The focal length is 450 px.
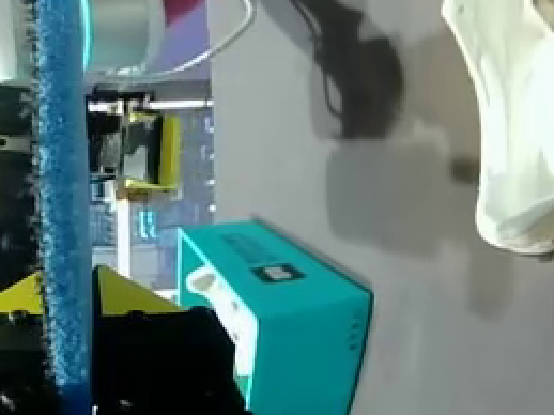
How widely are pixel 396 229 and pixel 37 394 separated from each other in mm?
421

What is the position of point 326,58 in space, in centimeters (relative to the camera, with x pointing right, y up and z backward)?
(6.7, 17.6, -54.1)

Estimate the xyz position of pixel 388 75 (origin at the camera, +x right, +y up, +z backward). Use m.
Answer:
(0.118, 0.122, -0.439)

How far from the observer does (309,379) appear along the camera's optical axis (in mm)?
486

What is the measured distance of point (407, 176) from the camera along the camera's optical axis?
43.3 centimetres

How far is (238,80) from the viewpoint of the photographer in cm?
82.2

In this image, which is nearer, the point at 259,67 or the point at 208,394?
the point at 208,394

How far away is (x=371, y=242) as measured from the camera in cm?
50.0

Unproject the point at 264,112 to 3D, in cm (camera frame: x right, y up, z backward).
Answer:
(-2.0, 15.3, -73.3)

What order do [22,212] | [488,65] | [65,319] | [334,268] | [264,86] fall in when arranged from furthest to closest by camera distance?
[264,86]
[334,268]
[488,65]
[22,212]
[65,319]

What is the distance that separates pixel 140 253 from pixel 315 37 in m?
5.932

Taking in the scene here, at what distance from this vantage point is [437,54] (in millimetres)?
368

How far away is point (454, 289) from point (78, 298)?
37.6 cm

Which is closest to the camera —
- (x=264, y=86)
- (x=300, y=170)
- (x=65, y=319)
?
(x=65, y=319)

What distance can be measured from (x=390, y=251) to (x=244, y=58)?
47.2cm

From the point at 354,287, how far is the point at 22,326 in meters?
0.463

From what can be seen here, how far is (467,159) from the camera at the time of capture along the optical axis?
35.8 cm

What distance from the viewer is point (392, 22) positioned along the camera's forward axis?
1.359 feet

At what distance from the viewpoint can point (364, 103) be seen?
48.2 cm

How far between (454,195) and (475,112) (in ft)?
0.237

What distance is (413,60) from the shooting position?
39.9 centimetres

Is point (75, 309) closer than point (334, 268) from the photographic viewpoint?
Yes

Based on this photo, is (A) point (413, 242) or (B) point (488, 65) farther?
(A) point (413, 242)
